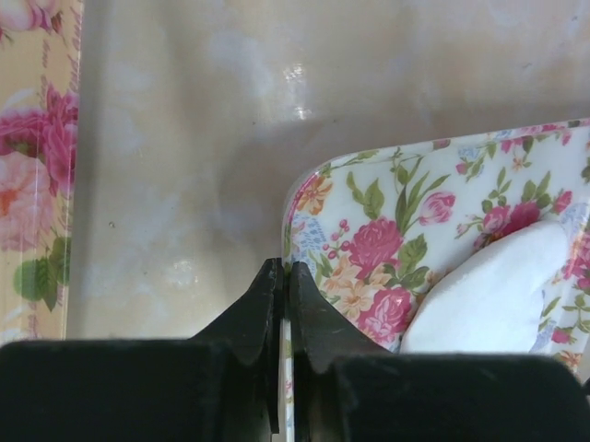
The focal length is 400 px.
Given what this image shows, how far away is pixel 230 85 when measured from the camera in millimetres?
135

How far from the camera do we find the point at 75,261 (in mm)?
137

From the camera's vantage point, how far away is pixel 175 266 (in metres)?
0.152

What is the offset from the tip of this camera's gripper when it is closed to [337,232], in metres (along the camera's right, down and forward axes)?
(0.020, -0.015, 0.004)

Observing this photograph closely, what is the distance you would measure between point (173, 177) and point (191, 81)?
33 millimetres

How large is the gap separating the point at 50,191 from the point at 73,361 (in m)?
0.104

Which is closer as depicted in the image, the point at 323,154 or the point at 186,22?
the point at 186,22

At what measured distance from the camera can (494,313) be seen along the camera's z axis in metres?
0.199

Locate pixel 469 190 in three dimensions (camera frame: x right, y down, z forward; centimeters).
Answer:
(7.2, -1.3, 16.7)

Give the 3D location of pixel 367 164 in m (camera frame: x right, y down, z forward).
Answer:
(0.026, -0.021, 0.146)

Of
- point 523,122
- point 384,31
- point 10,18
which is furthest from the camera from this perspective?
point 523,122

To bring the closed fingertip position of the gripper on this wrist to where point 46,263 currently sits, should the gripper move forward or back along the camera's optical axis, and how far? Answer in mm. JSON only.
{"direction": "back", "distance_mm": 24}

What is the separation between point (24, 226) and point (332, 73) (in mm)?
117

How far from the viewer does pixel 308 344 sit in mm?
74

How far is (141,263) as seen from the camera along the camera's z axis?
0.147 metres

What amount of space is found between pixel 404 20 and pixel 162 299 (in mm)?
141

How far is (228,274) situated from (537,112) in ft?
0.538

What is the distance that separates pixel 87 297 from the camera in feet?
0.472

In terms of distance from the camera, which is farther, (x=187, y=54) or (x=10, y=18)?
(x=187, y=54)

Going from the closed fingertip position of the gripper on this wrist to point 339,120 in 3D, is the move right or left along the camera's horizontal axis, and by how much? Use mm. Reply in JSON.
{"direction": "right", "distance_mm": 21}

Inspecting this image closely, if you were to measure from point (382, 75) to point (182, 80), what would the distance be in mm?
76

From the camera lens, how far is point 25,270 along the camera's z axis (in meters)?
0.129

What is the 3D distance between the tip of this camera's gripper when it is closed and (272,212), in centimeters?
2.5

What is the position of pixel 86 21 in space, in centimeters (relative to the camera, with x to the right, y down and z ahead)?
(-6.0, -5.8, 11.3)

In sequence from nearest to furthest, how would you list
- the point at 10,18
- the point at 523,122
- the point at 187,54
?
the point at 10,18 → the point at 187,54 → the point at 523,122

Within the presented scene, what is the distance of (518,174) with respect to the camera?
0.177 meters

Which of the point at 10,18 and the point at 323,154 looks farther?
the point at 323,154
